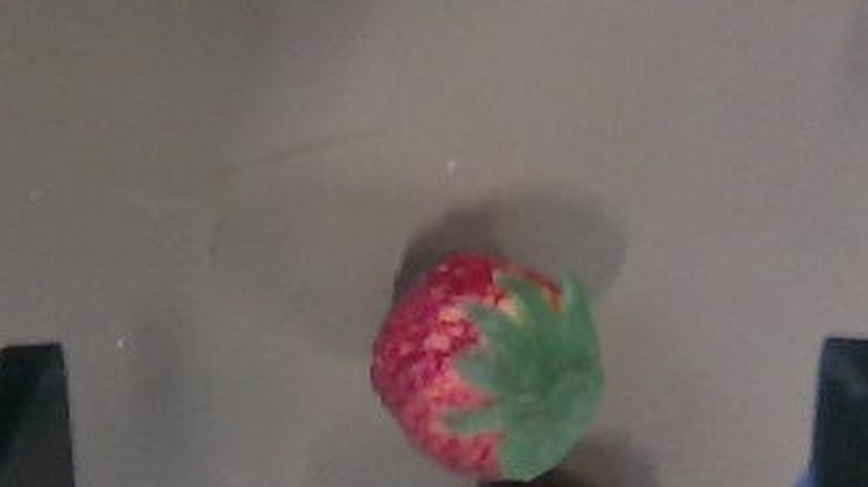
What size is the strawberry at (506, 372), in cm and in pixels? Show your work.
Real span ≈ 3.1 cm
Edge pixels: (379, 337), (597, 397)
Span in the image = √((597 - 379)² + (397 - 337)²) = 226 px
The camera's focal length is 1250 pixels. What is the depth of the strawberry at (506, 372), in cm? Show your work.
Depth = focal length × real span / span in the image = 1250 × 3.1 / 226 = 17.1 cm
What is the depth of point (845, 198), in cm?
18.9
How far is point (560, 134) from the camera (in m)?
0.177
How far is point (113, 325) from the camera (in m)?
0.190
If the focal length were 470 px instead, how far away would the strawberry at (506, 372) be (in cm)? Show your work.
Depth = focal length × real span / span in the image = 470 × 3.1 / 226 = 6.4 cm
